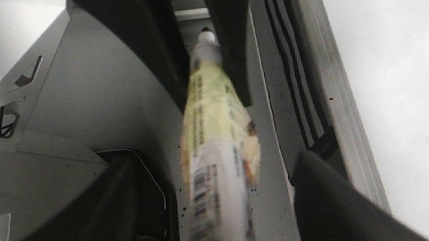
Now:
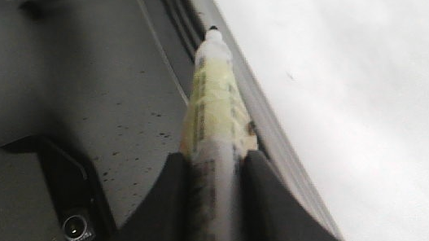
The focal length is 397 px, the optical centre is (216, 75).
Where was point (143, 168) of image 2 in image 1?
hidden
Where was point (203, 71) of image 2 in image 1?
moved
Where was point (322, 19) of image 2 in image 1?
out of view
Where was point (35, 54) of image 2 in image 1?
[150, 73]
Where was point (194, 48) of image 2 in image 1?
[305, 117]
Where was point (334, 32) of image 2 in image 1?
out of view
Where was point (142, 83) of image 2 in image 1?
hidden
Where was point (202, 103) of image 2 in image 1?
moved
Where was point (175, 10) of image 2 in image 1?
[294, 73]
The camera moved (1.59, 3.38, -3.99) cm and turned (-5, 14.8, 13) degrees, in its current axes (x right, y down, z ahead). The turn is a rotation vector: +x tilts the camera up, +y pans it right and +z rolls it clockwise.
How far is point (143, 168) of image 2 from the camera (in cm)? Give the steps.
Match in image 1: hidden, so can't triangulate
Estimated depth ≈ 108.1 cm
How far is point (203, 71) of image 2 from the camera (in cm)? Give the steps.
Match in image 1: it moved, so can't triangulate
Estimated depth ≈ 14.5 cm
